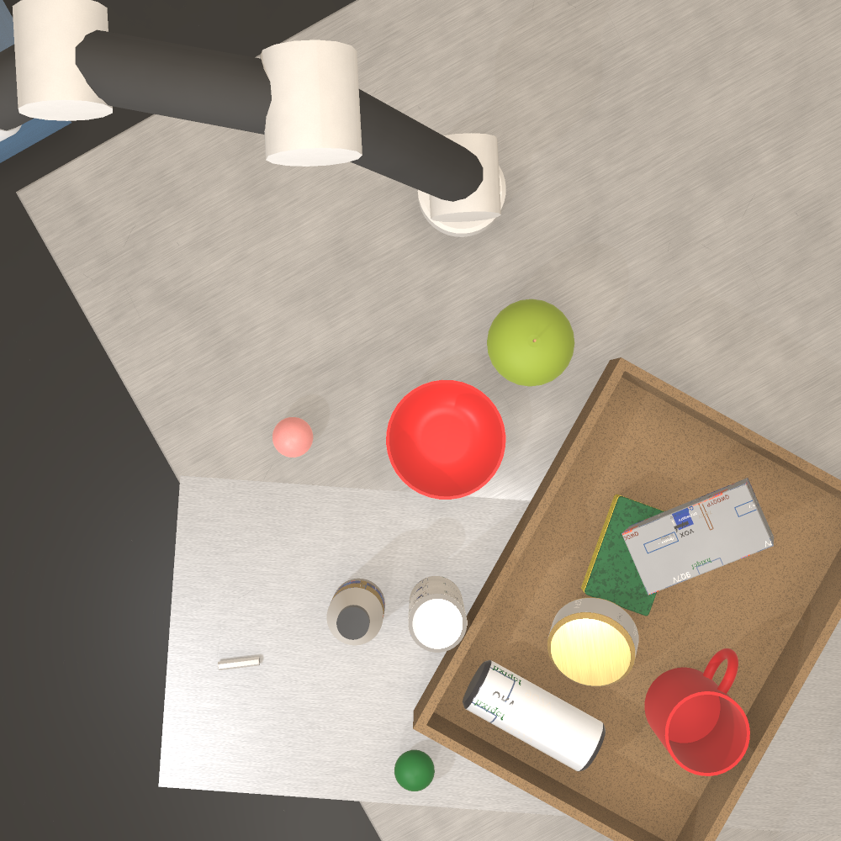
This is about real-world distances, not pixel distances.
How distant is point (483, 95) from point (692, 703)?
637 mm

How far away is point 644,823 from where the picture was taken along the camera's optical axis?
1.332 m

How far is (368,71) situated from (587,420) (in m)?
0.409

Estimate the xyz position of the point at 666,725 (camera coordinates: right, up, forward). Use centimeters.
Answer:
(22.4, -27.8, 121.9)

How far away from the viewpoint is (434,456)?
52.24 inches

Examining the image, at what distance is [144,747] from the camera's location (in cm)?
206.1

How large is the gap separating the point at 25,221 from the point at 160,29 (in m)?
0.360

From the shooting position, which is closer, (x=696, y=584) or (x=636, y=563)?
(x=636, y=563)

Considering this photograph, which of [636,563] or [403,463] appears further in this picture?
[403,463]

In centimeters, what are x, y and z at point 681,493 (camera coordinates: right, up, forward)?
(25.9, -7.2, 132.8)

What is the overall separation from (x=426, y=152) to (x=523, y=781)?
0.594m

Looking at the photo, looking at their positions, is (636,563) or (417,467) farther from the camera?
(417,467)

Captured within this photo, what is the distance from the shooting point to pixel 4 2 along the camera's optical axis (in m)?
2.048

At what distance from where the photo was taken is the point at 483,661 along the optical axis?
4.363ft

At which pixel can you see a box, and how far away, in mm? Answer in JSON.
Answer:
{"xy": [698, 536], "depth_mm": 1205}

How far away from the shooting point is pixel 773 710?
4.163 ft

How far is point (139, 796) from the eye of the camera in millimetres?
2062

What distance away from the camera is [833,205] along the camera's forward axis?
1328 mm
